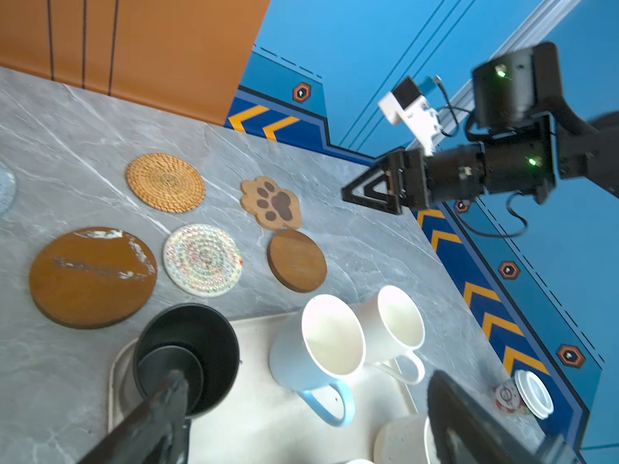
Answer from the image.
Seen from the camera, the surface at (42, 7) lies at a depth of 37.2 centimetres.
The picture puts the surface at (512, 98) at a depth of 26.5 centimetres.
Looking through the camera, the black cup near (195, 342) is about 29.3 centimetres away.
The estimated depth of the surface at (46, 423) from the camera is 23.1 centimetres.
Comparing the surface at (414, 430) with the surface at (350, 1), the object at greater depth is the surface at (350, 1).
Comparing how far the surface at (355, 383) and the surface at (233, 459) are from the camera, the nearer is the surface at (233, 459).
